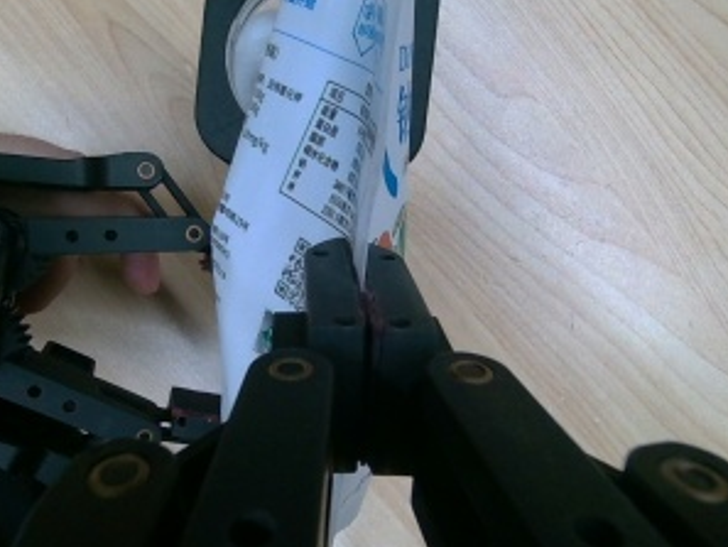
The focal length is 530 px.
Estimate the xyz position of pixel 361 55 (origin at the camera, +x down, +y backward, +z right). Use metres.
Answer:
(-0.043, -0.104, -0.001)

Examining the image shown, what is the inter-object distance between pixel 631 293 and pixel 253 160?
0.703ft

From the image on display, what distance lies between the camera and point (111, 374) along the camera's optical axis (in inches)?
9.67

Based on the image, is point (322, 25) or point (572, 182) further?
point (572, 182)

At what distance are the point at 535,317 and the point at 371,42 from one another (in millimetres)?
189

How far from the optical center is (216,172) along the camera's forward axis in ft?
0.798

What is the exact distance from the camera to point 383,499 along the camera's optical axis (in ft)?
0.853

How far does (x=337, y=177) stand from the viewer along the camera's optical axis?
0.110 metres

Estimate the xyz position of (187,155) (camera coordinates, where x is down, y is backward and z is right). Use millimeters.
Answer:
(-55, -242, -83)

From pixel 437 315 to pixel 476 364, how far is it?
7.21 inches

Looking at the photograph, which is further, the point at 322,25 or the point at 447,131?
the point at 447,131

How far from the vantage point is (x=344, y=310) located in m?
0.082

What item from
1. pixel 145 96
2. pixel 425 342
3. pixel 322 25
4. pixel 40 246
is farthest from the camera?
pixel 145 96

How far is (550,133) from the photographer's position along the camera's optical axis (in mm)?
256

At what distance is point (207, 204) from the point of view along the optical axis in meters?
0.245

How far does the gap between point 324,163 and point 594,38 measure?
20.3cm

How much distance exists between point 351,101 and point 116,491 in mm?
82

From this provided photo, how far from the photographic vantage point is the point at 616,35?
0.840ft

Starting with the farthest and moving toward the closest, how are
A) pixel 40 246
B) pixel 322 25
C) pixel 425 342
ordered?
pixel 40 246 → pixel 322 25 → pixel 425 342

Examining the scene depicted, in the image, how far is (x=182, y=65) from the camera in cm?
23.9

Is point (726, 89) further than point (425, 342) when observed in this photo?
Yes

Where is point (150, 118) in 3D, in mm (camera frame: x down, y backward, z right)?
(-72, -239, -100)
